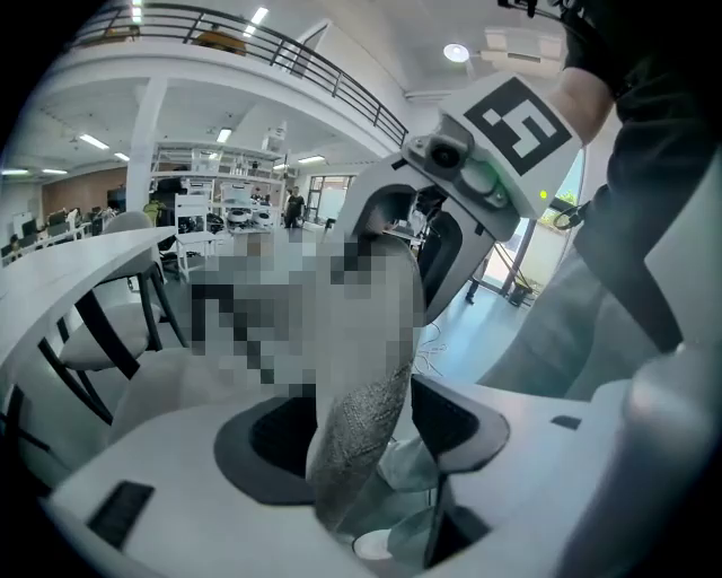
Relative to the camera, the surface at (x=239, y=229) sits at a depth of 2.145m.
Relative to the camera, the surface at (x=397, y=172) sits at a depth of 0.117m.
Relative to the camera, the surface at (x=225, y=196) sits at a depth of 1.764m.
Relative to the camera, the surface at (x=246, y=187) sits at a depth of 1.890m.
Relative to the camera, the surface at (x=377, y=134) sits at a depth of 2.746m.
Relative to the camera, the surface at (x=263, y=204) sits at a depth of 2.365m.
